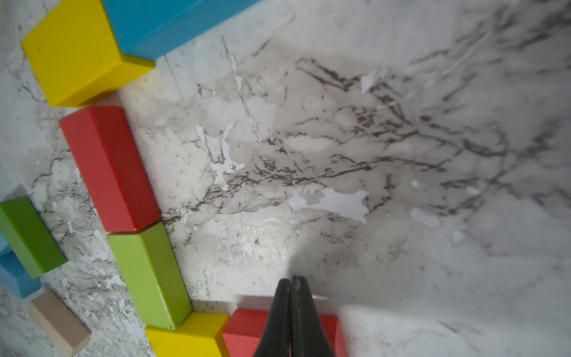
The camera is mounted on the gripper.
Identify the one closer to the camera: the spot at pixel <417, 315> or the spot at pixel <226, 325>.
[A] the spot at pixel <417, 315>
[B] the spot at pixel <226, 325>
[A] the spot at pixel <417, 315>
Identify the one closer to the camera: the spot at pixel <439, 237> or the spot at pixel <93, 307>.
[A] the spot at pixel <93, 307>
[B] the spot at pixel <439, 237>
[B] the spot at pixel <439, 237>
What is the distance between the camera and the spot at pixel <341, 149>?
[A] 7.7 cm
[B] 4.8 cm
[A] 7.7 cm
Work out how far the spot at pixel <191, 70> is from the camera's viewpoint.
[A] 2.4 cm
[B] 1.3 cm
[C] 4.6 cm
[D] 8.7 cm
[D] 8.7 cm
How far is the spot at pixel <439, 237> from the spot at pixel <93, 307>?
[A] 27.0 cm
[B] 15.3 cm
[A] 27.0 cm
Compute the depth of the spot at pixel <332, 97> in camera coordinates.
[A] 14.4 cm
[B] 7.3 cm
[B] 7.3 cm
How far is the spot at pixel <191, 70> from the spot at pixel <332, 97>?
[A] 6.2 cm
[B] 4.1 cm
[A] 6.2 cm
